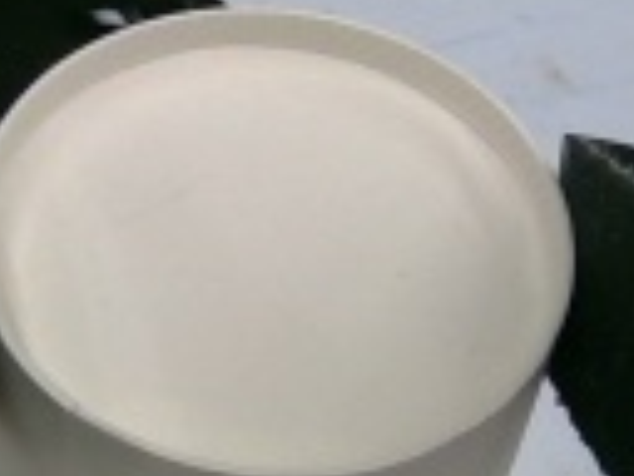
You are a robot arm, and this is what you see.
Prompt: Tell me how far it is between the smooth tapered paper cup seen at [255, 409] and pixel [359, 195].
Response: 2.5cm

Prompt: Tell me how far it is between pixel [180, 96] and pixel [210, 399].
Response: 3.3cm

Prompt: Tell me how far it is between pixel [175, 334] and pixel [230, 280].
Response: 0.7cm

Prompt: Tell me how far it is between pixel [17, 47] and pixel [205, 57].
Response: 10.3cm

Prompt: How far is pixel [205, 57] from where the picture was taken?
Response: 10.8cm

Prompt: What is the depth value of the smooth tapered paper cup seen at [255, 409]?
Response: 8.5cm

